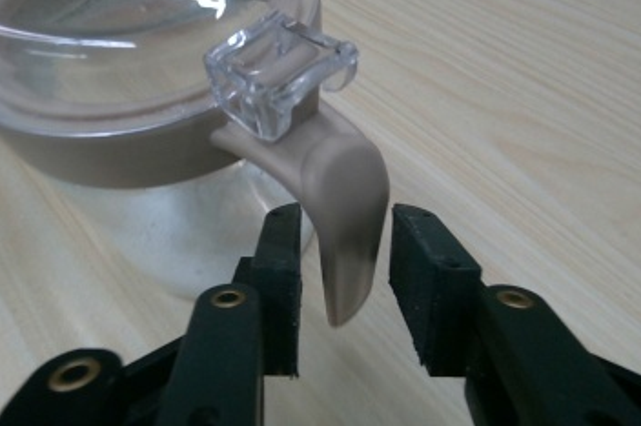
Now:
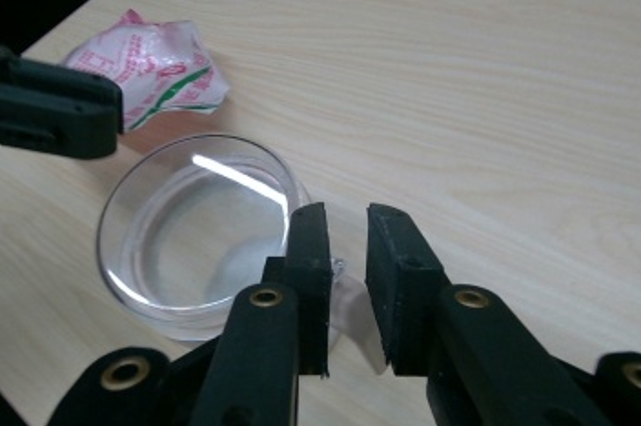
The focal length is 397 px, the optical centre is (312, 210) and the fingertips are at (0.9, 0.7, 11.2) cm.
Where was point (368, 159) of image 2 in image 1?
[401, 73]
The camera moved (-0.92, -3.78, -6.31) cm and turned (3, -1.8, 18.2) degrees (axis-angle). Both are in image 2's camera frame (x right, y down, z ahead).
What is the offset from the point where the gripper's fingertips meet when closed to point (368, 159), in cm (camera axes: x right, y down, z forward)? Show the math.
Same point in image 1: (401, 73)
Lens distortion: small
Without the rotation = (401, 73) rotated by (-3, 1.8, -18.2) degrees = (369, 72)
Disparity in y = 72 - 159 = -87 px
Pixels from centre = 72 - 210 = -138 px
Depth = (focal length * move down - pixels from centre * move ahead) / disparity = (397 * (-3.78) - (-138) * (-6.31)) / (-87) = (-1500.66 - 870.78) / (-87) = -2371.44 / (-87) = 27.3 cm
Right of the camera = (x - centre x) * depth / focal length = (368 - 312) * 27.3 / 397 = 3.9 cm
Down from the camera = (y - centre y) * depth / focal length = (159 - 210) * 27.3 / 397 = -3.5 cm
Offset = (right, down, depth) - fingertips = (3.9, -3.5, 27.3) - (0.9, 0.7, 11.2) = (3.0, -4.2, 16.1) cm
Between the fingers? no
